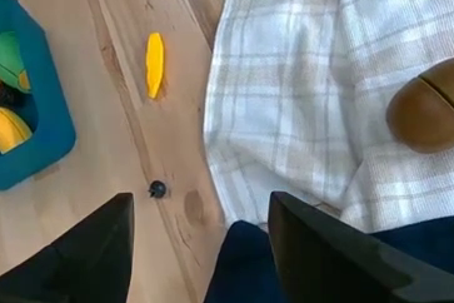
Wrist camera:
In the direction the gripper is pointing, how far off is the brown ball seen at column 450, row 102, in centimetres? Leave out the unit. 13.3
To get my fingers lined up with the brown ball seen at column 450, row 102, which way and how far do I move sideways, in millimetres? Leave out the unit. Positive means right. 156
